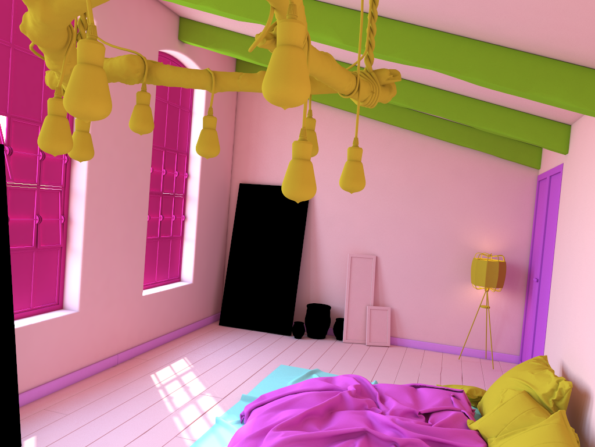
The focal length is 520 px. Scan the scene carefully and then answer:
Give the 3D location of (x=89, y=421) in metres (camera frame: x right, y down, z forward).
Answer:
(-1.73, 1.59, 4.28)

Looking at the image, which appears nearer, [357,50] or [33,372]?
[357,50]

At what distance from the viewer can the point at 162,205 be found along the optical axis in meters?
6.77

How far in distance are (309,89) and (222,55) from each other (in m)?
6.99

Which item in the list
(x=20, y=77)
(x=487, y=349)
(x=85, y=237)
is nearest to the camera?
(x=20, y=77)

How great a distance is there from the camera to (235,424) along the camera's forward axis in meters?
4.44

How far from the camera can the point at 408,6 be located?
3483 mm

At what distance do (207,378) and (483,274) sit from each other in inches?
146

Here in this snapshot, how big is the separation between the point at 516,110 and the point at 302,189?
458cm

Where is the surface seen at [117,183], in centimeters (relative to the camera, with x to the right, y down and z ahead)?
(-192, -49, 550)

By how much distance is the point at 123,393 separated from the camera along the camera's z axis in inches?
194

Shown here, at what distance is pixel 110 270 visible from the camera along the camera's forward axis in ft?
18.1

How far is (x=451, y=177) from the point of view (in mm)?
7264

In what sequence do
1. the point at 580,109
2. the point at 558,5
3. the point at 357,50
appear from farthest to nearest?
the point at 357,50, the point at 580,109, the point at 558,5

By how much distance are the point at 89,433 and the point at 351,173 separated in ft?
11.0

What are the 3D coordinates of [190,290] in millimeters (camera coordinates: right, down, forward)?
(-1511, 854, 7264)

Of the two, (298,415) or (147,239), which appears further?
(147,239)

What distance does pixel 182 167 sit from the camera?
717 centimetres

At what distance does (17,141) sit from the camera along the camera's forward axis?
4466 mm

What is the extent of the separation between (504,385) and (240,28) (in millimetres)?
4569

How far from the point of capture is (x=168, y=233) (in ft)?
22.9

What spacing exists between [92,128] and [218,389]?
2882mm

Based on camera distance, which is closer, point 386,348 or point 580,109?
point 580,109
